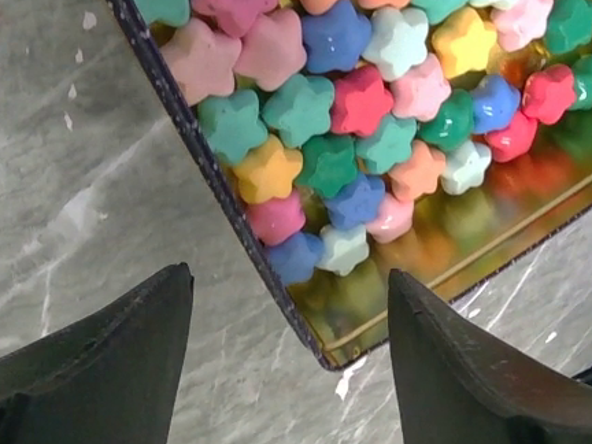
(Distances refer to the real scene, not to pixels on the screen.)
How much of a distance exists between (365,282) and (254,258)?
8.0cm

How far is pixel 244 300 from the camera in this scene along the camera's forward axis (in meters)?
0.245

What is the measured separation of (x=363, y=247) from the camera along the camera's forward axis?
0.230 metres

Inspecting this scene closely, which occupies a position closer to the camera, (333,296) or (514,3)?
(514,3)

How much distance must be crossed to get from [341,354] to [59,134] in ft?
0.379

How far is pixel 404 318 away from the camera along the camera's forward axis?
0.115 m

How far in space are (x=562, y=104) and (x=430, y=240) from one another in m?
0.077

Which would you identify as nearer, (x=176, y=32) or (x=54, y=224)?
(x=176, y=32)

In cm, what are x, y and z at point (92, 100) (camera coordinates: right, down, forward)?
(-5.8, -3.5, 16.9)

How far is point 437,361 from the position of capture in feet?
0.290

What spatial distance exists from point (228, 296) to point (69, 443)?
165mm

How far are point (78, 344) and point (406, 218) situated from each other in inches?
6.34

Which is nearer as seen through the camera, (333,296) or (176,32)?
(176,32)

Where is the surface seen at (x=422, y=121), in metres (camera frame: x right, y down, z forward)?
(0.047, -0.037, 0.216)

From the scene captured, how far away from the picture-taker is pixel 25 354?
0.091 m

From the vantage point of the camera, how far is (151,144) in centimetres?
18.6

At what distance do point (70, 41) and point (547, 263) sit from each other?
0.293 metres

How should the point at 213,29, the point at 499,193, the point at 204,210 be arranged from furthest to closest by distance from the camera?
the point at 499,193, the point at 204,210, the point at 213,29

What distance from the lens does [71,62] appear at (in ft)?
0.527

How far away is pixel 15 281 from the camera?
19.1 cm

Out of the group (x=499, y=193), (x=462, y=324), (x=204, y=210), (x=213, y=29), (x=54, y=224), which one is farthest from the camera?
(x=499, y=193)

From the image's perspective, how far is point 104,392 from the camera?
8.6cm

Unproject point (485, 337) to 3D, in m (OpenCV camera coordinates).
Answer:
(0.031, 0.019, 0.097)
